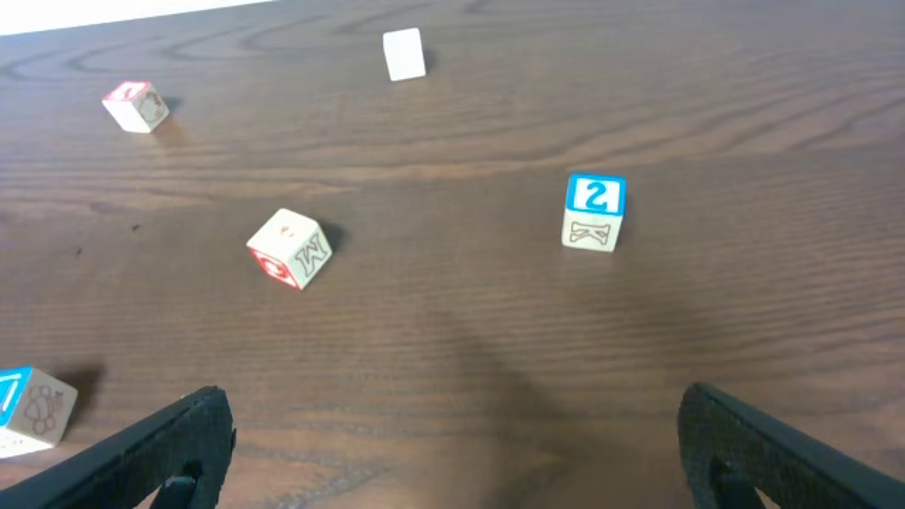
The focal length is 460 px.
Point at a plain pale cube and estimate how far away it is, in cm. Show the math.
Position in the image: (403, 51)
Edges: (400, 30), (408, 77)
Apparent size = sqrt((408 - 400)**2 + (77 - 30)**2) = 48 px
True size ~ 3.8 cm
Distance from the camera = focal length * true size / apparent size = 460 * 3.8 / 48 = 36.4 cm
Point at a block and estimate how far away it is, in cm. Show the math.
Position in the image: (36, 396)
Edges: (38, 371), (38, 450)
Apparent size = 450 - 371 = 79 px
True size ~ 3.8 cm
Distance from the camera = focal length * true size / apparent size = 460 * 3.8 / 79 = 22.1 cm
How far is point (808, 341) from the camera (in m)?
0.21
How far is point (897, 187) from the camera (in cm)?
26.3
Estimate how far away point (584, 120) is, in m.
0.33
